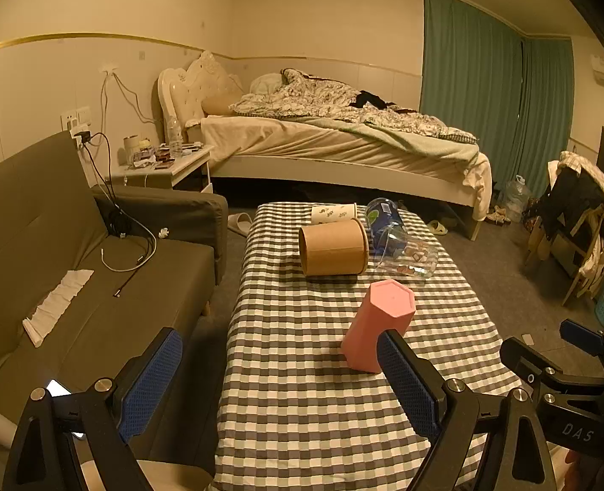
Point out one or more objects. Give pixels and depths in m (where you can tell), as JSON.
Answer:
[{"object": "checkered table", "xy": [310, 414], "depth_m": 0.219}, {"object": "pink hexagonal cup", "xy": [378, 323], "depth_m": 0.232}, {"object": "grey sofa", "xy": [47, 266]}, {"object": "bed", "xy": [331, 147], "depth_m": 1.384}]

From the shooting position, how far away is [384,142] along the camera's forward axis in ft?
4.386

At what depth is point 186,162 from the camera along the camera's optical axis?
3.400ft

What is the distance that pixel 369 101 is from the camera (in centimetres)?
176.5

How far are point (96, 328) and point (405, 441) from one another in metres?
0.671

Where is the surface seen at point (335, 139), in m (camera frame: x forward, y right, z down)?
(1.359, 0.194, -0.588)

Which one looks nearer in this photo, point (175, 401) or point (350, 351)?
point (350, 351)

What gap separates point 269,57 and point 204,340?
276.5 cm

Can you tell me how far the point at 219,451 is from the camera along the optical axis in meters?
0.175

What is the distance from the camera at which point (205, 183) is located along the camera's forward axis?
1374 mm

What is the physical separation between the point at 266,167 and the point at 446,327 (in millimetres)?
1317

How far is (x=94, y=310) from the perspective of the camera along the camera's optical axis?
0.512m

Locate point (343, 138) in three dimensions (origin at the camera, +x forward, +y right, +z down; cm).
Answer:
(135.3, 23.9, -59.2)

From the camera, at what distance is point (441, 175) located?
138.9cm

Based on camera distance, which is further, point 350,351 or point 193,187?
point 193,187

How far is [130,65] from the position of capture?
88.1 cm

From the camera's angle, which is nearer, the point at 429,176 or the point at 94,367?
the point at 94,367

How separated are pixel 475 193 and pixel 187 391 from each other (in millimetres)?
1851
